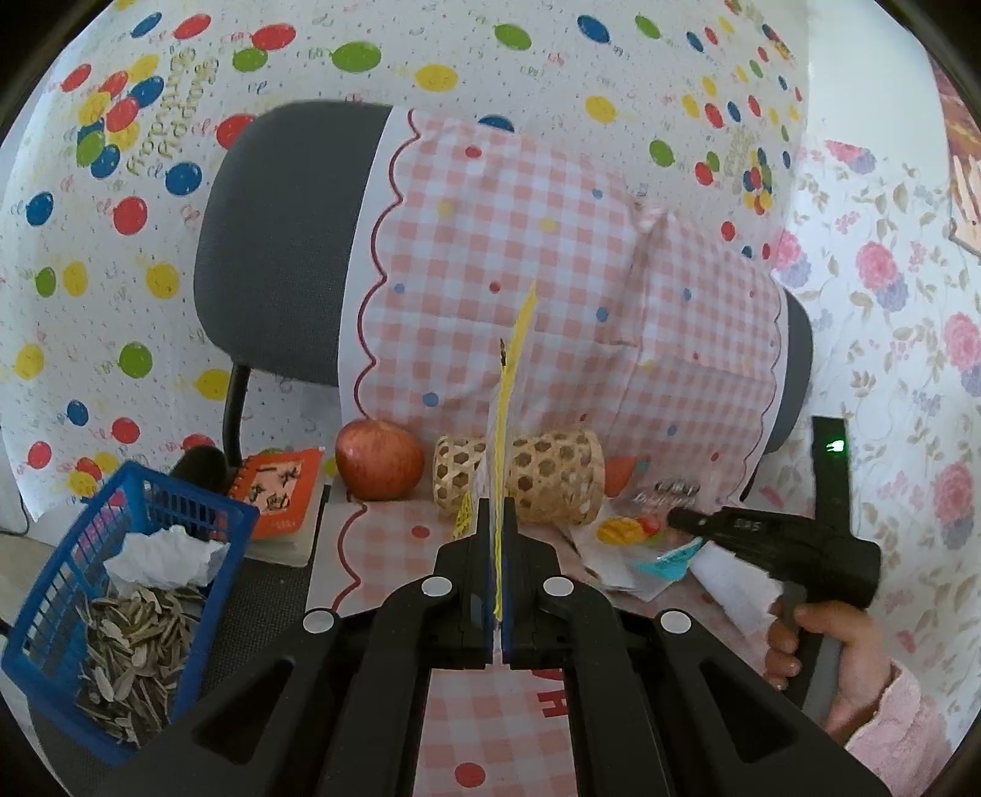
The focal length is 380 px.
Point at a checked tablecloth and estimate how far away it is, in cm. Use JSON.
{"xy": [490, 704], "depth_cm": 16.9}
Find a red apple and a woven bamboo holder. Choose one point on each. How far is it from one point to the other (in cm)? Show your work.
Red apple: at (379, 458), depth ≈ 30.3 cm
Woven bamboo holder: at (552, 475), depth ≈ 28.4 cm
Difference in the image plane ≈ 14.0 cm
Depth difference = 30.3 - 28.4 = 1.9 cm
Total distance = √(difference in the image plane² + depth difference²) = √(14.0² + 1.9²) = 14.1 cm
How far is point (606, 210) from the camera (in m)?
0.309
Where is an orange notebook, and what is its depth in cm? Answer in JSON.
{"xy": [279, 493], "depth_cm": 24.5}
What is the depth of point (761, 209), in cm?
54.1
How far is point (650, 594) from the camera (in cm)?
27.2
